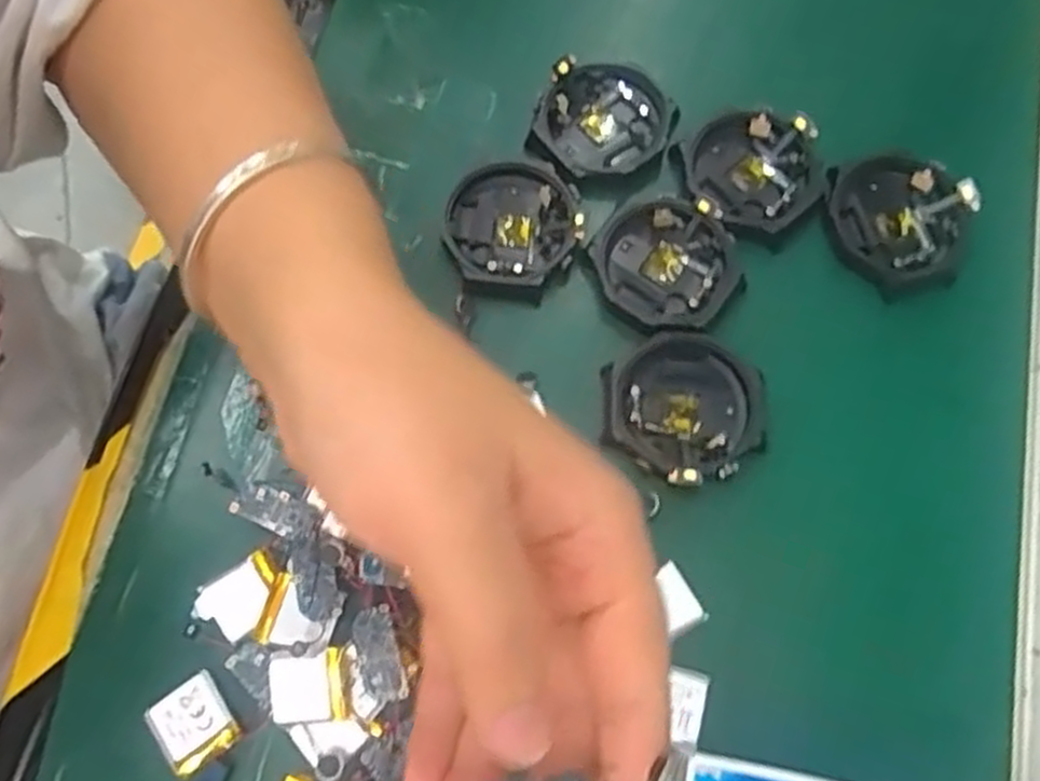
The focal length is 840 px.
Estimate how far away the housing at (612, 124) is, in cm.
31.3
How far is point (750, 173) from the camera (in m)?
0.30
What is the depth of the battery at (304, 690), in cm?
24.8
